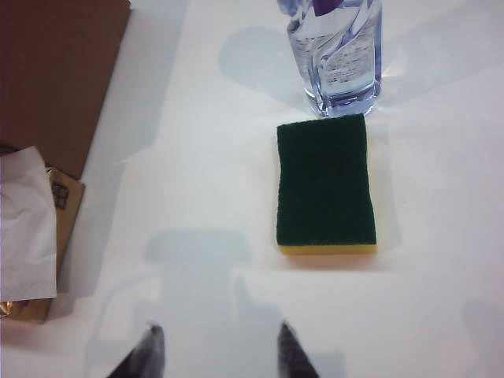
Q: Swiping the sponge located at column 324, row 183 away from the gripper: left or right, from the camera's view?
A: Right
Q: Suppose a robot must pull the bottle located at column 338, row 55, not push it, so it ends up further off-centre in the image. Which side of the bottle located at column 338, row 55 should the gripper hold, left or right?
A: Right
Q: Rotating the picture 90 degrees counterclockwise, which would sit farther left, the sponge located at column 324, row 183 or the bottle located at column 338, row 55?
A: The bottle
